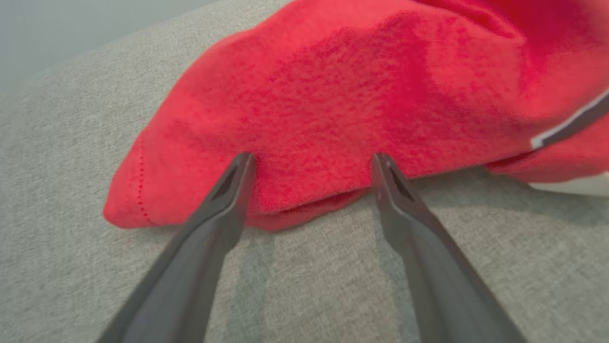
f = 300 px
1. Give an estimate of the distance between pixel (269, 241) and pixel (426, 247). (Unit: cm) Number only.
6.2
2. how much further back is pixel (269, 241) compared to pixel (426, 247)
(Unit: cm) Number only.
4.3
3. Let me know the depth of pixel (105, 130). (Unit: cm) Number only.
16.0
4. Depth-wise, which is further back, pixel (234, 7) or pixel (542, 272)?
pixel (234, 7)
5. What's the as-the-crow-flies distance from pixel (544, 281) to pixel (105, 130) in cm? Number only.
21.2
